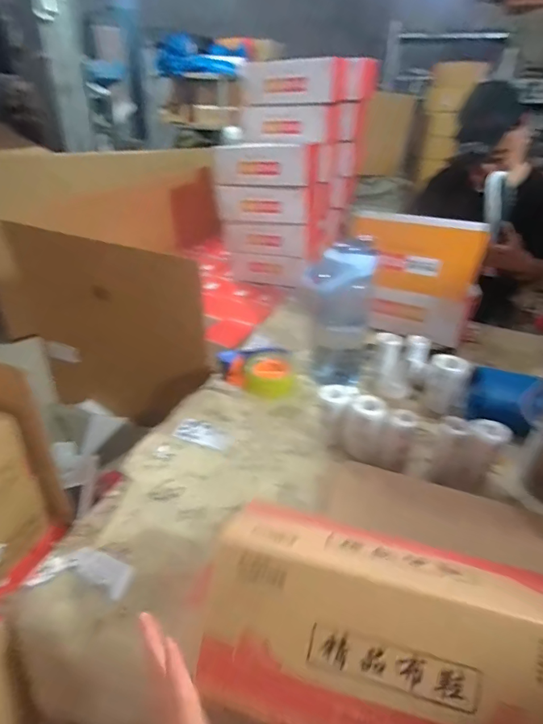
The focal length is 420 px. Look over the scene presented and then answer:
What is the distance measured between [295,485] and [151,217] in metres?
1.818

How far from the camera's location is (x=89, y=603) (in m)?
0.507

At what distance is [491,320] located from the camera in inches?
59.50

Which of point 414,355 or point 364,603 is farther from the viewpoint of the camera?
point 414,355

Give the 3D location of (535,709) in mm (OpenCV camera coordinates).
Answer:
(184, 241, 295)

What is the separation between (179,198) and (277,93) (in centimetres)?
73.9

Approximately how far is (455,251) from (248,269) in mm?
763

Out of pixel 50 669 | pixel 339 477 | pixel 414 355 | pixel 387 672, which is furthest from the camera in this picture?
pixel 414 355

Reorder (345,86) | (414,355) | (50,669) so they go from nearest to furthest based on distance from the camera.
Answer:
(50,669) → (414,355) → (345,86)

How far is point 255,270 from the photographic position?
5.034 ft

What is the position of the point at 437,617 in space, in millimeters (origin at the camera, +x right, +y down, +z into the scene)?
(120, 185, 308)

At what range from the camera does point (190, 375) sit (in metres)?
1.094

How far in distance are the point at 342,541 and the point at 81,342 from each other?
107.5 centimetres

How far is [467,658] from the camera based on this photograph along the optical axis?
0.995 feet

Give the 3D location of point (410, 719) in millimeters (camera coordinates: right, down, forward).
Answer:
(100, 259, 307)

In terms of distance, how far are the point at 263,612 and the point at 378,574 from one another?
9.3 centimetres

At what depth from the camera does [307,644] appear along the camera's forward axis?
1.053 ft

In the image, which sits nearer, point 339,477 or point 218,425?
point 339,477

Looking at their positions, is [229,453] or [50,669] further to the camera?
[229,453]

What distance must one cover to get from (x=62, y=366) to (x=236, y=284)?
26.30 inches

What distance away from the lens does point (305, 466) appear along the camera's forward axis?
2.235ft

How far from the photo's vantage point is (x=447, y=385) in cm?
78.8

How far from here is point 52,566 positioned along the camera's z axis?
20.97 inches
